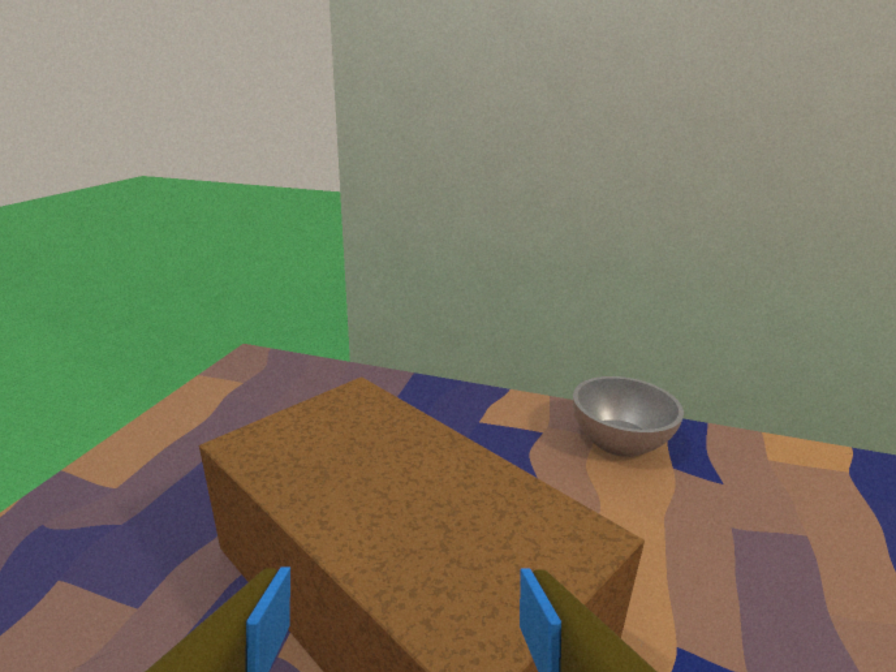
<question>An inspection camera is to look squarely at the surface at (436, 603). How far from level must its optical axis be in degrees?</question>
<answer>90°</answer>
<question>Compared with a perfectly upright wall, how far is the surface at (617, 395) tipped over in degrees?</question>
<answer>22°</answer>
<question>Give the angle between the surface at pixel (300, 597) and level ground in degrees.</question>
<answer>90°</answer>
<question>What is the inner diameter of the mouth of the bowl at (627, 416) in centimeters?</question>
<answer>7.3 centimeters</answer>
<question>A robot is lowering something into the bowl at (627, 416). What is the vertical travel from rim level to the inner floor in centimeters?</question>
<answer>3.1 centimeters</answer>
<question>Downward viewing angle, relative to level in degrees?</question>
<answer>25°</answer>
